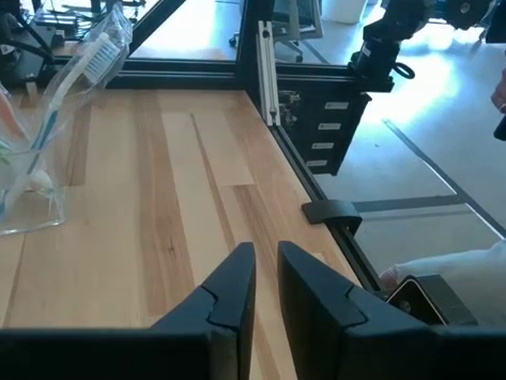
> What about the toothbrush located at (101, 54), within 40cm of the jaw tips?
yep
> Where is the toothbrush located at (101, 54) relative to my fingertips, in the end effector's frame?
9.7cm left; 6.2cm up; 13.6cm forward
